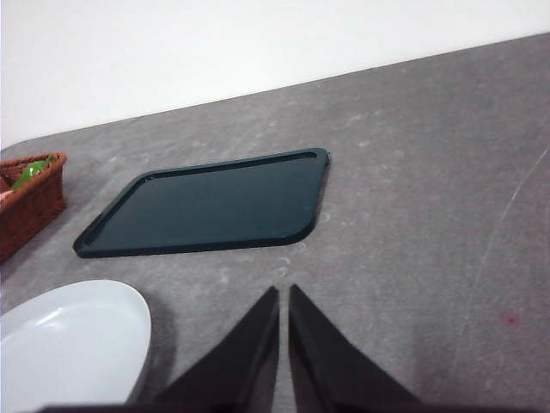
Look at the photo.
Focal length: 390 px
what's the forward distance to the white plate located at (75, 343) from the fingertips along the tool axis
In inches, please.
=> 5.3
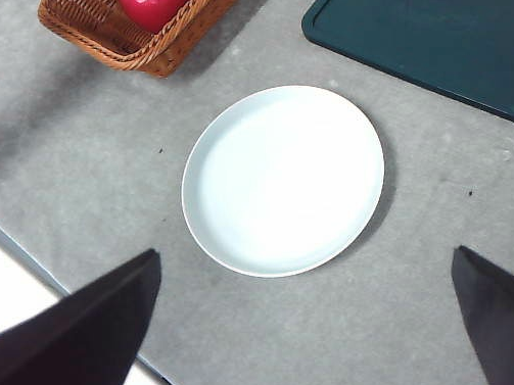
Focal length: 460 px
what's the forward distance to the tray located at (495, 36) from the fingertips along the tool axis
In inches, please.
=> 13.4
